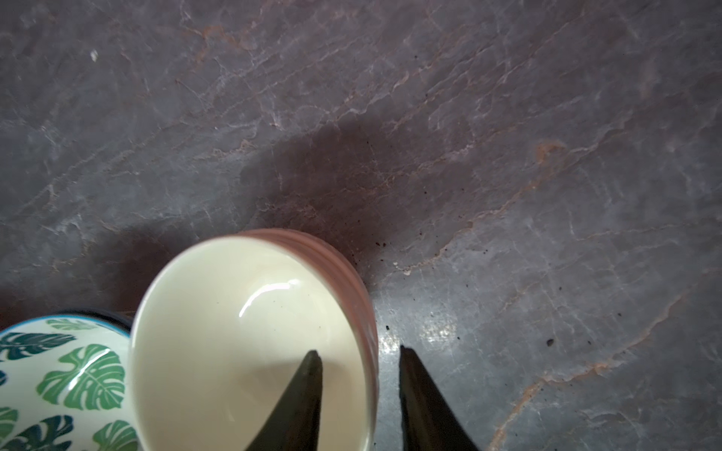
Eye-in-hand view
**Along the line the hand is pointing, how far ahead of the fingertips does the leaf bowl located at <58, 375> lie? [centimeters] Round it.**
4 cm or so.

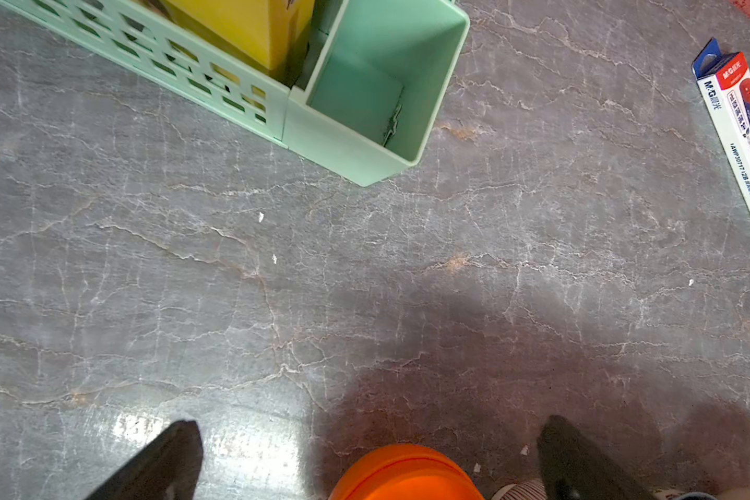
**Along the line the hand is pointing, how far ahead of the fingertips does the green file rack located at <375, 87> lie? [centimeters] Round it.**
22 cm or so.

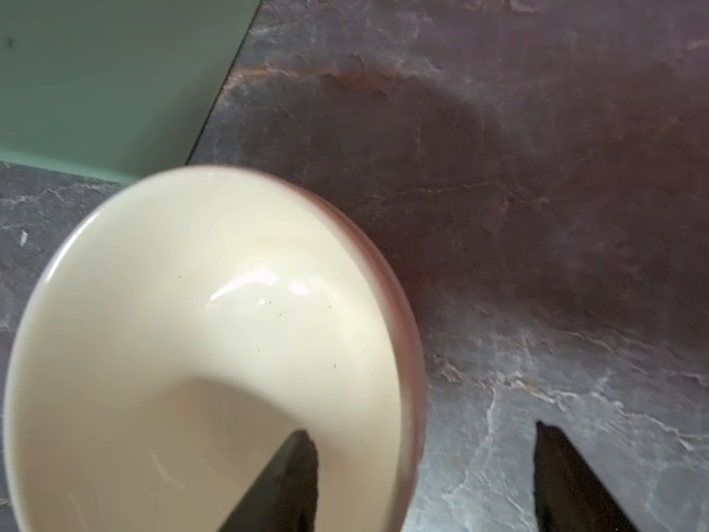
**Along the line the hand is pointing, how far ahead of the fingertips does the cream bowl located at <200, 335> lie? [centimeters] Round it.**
6 cm or so.

